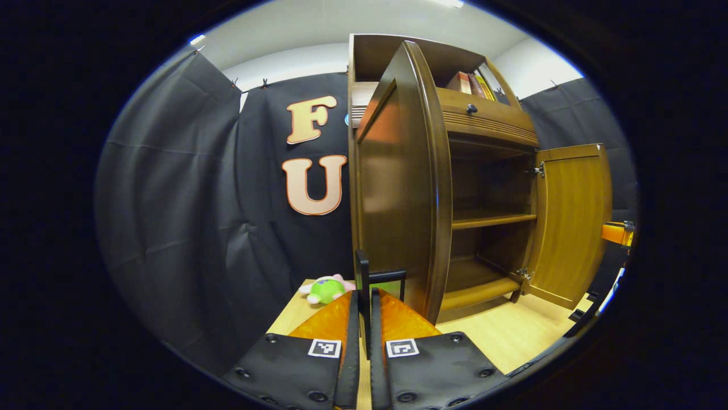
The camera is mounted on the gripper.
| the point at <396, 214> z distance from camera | 0.173 meters |
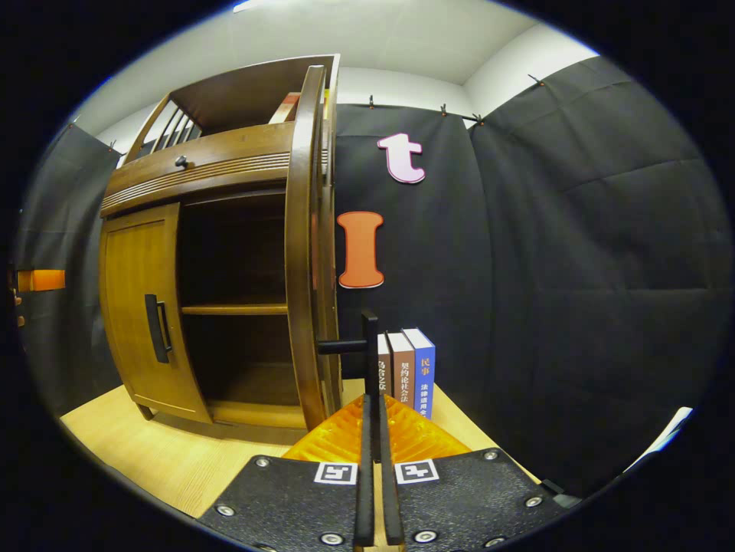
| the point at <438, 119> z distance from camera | 1.033 meters |
